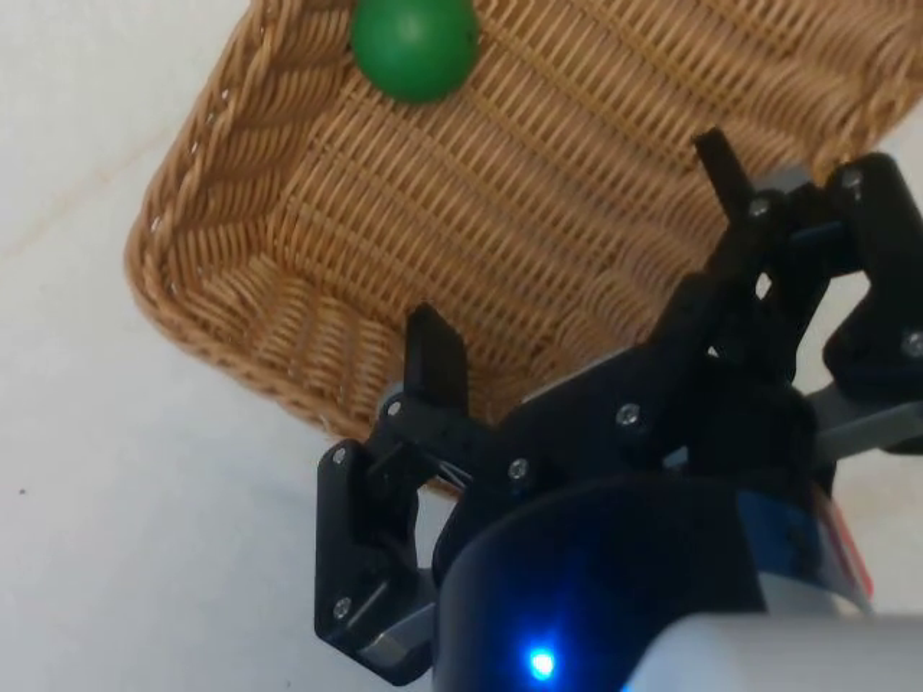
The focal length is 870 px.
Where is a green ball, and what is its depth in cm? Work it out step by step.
Position in the image: (416, 43)
Edge pixels: (352, 52), (478, 52)
Size in pixels = 478 - 352 = 126 px
True size: about 4.5 cm
Depth = focal length * true size / size in pixels = 870 * 4.5 / 126 = 31.1 cm
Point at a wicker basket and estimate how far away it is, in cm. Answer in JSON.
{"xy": [195, 281], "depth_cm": 33.9}
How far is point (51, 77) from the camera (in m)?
0.351
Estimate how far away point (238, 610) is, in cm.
49.2
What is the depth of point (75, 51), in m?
0.346
